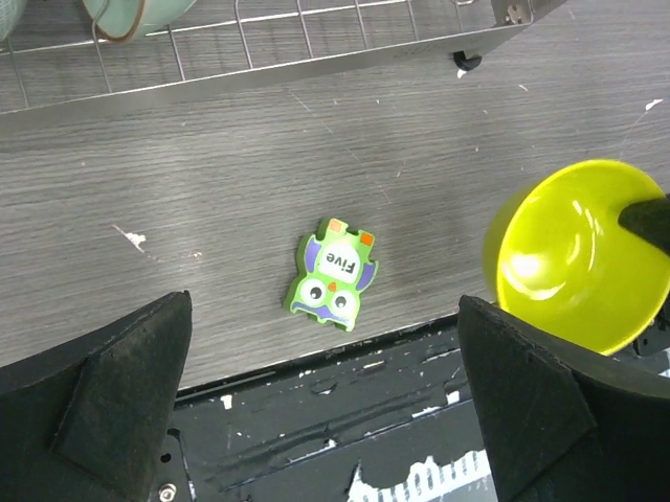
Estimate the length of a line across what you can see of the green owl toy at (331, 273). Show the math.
Physical span ≈ 6.3 cm
Edges: (315, 318), (348, 231)
Apparent span = √((348 - 315)² + (318 - 231)²) = 93 px
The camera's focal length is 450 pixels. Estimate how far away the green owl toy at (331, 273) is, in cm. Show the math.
Distance from the camera = focal length × physical span / apparent span = 450 × 6.3 / 93 = 30.5 cm
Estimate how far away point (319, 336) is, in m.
0.32
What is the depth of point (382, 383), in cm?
33.7
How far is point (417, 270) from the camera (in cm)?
34.9
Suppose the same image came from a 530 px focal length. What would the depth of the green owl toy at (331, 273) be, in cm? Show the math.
Distance from the camera = focal length × physical span / apparent span = 530 × 6.3 / 93 = 35.9 cm
